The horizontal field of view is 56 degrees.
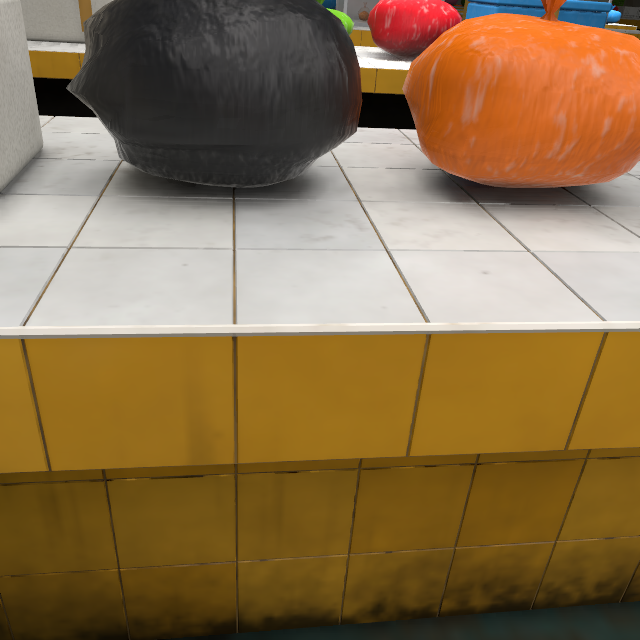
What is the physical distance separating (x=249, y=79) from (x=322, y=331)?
0.385 meters

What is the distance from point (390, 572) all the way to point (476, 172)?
2.410 ft

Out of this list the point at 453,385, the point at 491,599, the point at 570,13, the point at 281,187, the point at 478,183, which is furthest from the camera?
the point at 570,13

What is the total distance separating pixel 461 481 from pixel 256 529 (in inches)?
14.13

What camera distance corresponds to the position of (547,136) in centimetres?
87.5

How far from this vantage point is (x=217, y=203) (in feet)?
2.989

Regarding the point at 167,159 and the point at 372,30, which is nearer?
the point at 167,159

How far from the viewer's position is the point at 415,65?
1.000 metres

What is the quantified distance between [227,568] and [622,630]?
812 mm

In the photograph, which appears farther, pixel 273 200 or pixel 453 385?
pixel 273 200

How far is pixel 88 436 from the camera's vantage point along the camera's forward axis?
0.635 metres

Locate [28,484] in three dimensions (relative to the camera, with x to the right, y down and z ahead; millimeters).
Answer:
(-442, 250, 912)

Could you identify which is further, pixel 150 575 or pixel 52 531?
pixel 150 575

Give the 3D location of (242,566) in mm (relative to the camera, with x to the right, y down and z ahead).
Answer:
(-137, 436, 1063)

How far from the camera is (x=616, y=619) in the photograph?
1235mm

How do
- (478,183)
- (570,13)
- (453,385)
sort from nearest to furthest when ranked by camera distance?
(453,385), (478,183), (570,13)

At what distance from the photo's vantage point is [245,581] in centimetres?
108.4

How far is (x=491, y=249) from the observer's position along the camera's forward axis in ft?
2.681

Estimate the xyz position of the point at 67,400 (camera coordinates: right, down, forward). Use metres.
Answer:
(-0.256, 0.082, 0.609)

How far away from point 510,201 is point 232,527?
28.42 inches

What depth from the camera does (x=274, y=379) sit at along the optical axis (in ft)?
2.063

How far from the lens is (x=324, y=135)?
2.828 feet

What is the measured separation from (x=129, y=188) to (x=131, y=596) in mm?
708
